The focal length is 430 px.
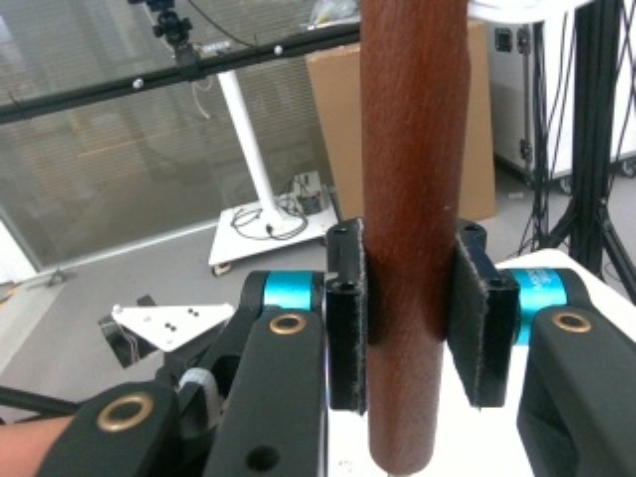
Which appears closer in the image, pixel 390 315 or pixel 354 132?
pixel 390 315

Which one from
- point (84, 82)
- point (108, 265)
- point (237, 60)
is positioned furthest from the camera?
point (108, 265)

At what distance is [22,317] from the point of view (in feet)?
8.245

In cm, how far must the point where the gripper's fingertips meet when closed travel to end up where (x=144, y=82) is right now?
112.4

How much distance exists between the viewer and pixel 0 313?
2.615 m

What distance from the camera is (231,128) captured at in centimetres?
266.9

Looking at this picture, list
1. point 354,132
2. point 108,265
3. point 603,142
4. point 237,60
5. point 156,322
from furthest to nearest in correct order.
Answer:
point 108,265, point 354,132, point 603,142, point 237,60, point 156,322

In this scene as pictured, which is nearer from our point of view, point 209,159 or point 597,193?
point 597,193

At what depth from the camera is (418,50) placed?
0.069 m

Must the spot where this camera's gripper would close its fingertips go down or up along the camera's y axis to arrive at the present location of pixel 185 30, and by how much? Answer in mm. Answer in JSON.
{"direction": "up", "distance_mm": 487}

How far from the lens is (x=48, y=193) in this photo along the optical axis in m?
2.748

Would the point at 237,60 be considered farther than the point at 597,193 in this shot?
No

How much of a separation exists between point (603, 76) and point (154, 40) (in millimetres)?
2202

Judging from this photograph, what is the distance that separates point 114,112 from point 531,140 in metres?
2.292

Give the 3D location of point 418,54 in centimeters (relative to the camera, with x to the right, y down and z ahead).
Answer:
(1.7, -3.0, 6.9)

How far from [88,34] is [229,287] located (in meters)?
1.538

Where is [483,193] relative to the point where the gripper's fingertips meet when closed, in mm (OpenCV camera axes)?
(801, -227, 1953)

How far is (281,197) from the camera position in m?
2.727

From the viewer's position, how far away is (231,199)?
2.871 m

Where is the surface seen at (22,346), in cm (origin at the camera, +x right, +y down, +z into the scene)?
(-142.8, 52.8, 222.9)

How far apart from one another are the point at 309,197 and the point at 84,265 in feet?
5.144

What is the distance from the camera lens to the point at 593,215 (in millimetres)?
1328

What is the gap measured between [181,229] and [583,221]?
7.772ft

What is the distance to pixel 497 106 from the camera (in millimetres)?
2220

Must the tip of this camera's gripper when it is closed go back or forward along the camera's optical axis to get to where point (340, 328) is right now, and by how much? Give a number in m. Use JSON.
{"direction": "back", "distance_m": 0.035}

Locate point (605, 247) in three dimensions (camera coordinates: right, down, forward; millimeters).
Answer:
(926, 29, 1308)

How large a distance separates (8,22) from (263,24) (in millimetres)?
1276
